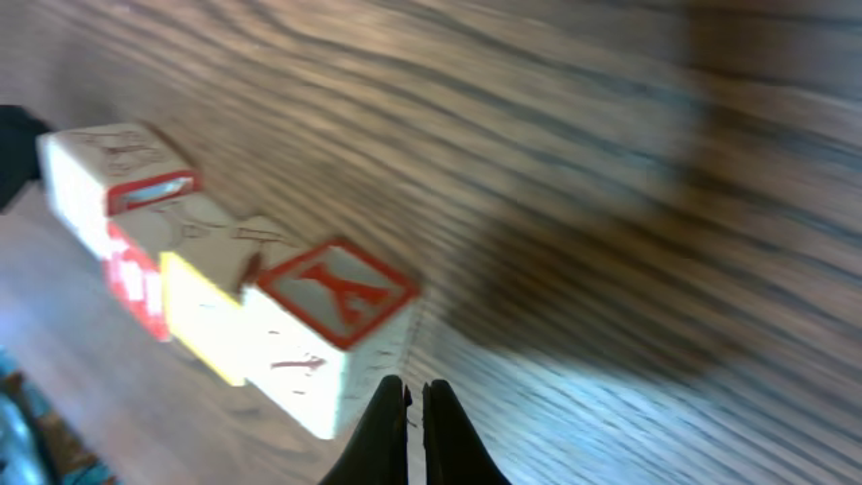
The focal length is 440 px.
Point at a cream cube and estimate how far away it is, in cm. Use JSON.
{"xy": [112, 170], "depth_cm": 12.7}
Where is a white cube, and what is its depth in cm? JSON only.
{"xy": [151, 229], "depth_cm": 12.4}
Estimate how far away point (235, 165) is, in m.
0.132
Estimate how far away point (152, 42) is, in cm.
13.2
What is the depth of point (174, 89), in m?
0.134
